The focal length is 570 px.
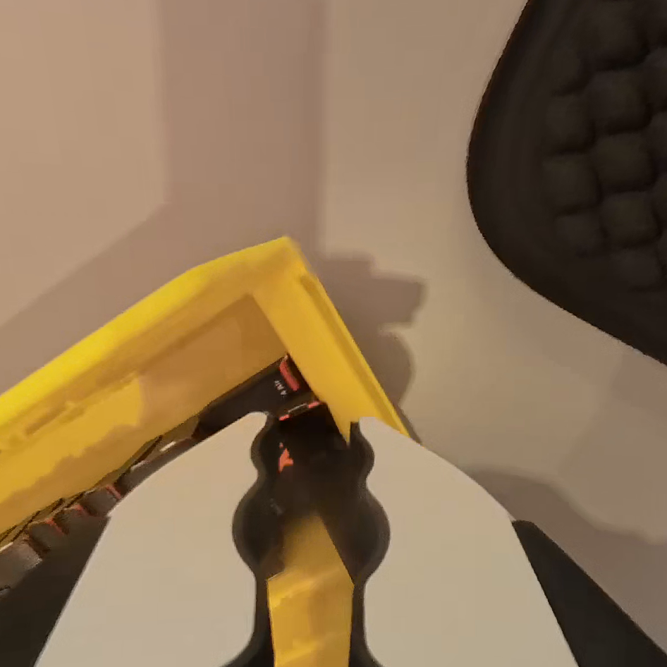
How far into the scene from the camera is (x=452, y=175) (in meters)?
0.202

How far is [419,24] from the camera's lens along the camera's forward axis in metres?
0.196

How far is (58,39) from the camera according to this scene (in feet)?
0.636

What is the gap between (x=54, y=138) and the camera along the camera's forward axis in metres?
0.198

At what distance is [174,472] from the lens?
100 millimetres

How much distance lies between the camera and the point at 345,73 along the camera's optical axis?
7.76 inches

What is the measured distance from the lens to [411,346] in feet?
0.693

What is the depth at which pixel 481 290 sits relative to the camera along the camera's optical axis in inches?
8.21

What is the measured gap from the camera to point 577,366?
21.3 centimetres

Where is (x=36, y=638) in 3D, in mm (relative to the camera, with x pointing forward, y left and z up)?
(64, 38, -39)
